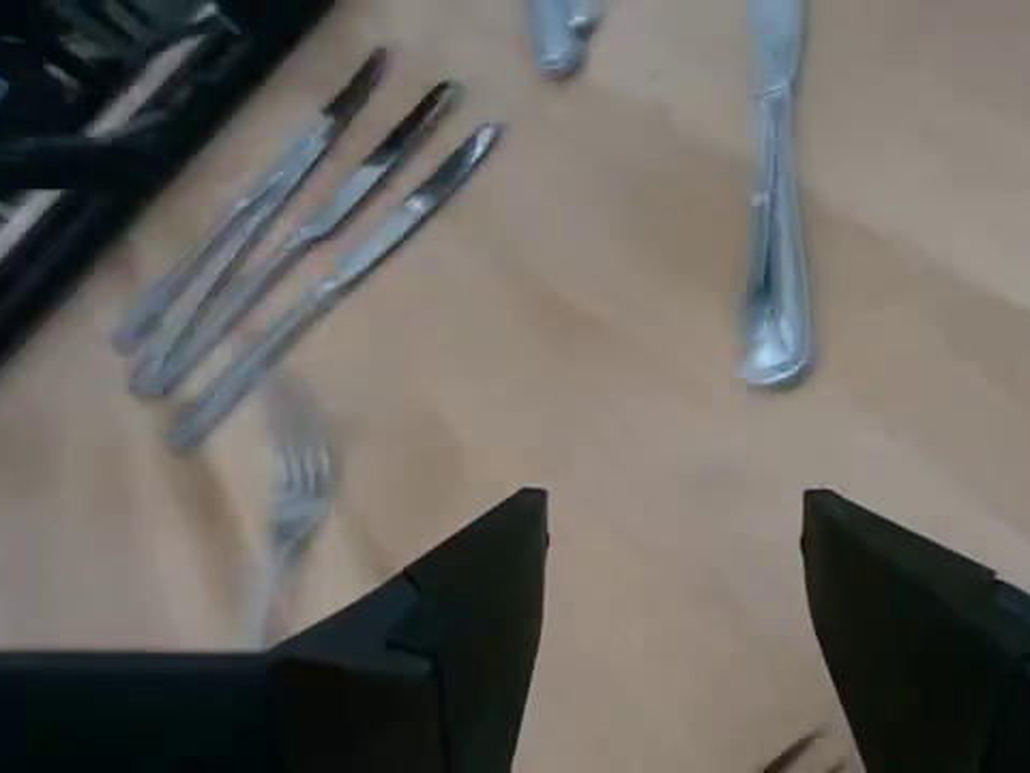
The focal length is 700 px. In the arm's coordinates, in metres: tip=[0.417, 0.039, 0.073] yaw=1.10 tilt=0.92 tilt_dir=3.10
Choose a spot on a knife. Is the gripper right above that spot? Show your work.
Knife: at (196, 419)
Spot straight below the gripper: (807, 588)
Offset right in the picture: about -0.267 m
Offset up in the picture: about 0.096 m
Picture right, in the arm's axes = (cos(yaw), sin(yaw)) = (cos(1.10), sin(1.10)) = (0.454, 0.891)
Picture up, in the arm's axes = (-sin(yaw), cos(yaw)) = (-0.891, 0.454)
Move = offset right * picture right + offset up * picture up = -0.267 * (0.454, 0.891) + 0.096 * (-0.891, 0.454) = (-0.207, -0.194) m
New position = tip + move = (0.417, 0.039) + (-0.207, -0.194) = (0.210, -0.155) m
Length of the move = sqrt((-0.207)^2 + (-0.194)^2) = 0.284 m
Lined up (within 0.02 m)? 0.284 >= 0.02, so no
